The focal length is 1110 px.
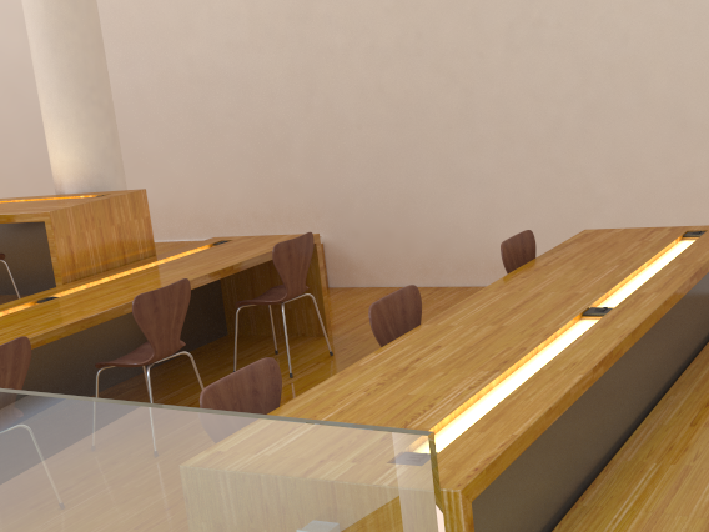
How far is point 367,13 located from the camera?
7331mm

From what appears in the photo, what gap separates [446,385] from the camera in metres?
3.13

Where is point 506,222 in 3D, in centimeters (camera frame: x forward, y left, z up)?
(716, -98, 28)

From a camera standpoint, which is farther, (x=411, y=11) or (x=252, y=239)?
(x=411, y=11)

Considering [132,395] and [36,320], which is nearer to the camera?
[36,320]

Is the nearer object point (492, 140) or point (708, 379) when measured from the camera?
point (708, 379)

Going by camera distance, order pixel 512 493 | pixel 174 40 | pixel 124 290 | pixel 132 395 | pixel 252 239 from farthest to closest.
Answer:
pixel 174 40 → pixel 252 239 → pixel 132 395 → pixel 124 290 → pixel 512 493

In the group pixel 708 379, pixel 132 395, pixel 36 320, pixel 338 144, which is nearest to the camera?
pixel 708 379

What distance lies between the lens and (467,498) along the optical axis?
2.38 metres

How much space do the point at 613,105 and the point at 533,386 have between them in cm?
401

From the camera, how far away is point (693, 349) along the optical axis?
4206 millimetres

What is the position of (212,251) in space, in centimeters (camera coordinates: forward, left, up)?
(618, 79, 8)

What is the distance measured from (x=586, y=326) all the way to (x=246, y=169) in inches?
187

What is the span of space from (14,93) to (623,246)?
5890 mm

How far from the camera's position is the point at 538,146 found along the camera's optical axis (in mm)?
6945

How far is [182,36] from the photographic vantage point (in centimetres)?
810

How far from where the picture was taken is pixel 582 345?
3.37 m

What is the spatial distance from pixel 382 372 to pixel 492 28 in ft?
13.4

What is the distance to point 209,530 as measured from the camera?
8.67 ft

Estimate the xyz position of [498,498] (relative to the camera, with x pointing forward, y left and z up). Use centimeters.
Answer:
(256, -34, -54)

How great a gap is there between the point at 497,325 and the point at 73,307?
216 cm

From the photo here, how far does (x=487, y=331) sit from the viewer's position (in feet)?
12.1

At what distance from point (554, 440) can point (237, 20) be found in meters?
5.57
